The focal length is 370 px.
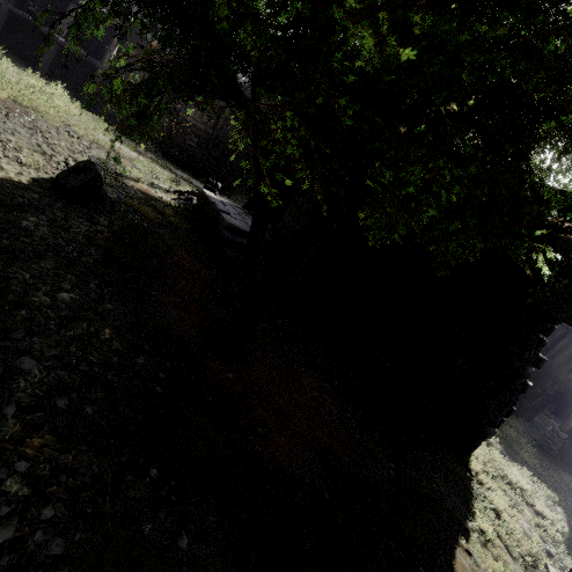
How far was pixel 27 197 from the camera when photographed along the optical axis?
7.36 meters

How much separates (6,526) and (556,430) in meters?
20.4

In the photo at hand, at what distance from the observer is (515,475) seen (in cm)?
1344

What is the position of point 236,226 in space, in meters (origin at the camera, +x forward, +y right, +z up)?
(12.53, -1.77, 2.12)

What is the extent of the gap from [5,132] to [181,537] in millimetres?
10609

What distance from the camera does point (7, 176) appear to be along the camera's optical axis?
24.7 ft

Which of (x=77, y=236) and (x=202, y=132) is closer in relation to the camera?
(x=77, y=236)

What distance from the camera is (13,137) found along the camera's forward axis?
9.24m

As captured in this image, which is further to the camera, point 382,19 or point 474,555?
point 474,555

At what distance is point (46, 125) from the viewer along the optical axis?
11.8 meters

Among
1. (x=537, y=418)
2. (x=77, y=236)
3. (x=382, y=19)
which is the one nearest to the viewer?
(x=382, y=19)

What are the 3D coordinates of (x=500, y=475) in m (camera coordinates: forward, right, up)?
(12.95, 6.88, -6.07)

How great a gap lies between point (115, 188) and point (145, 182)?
285cm

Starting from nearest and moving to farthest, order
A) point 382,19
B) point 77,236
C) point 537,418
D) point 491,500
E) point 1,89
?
point 382,19 → point 77,236 → point 491,500 → point 1,89 → point 537,418

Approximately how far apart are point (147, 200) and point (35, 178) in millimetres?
4109

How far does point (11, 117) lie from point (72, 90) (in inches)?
465

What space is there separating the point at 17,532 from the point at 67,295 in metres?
3.59

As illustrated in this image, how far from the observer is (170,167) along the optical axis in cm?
1913

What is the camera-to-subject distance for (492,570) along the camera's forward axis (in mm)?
7329

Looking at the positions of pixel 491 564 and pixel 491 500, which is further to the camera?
pixel 491 500

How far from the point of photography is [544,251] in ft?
25.8

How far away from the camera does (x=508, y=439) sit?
16249 mm

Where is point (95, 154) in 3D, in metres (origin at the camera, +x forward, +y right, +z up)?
(12.65, -6.93, 4.80)
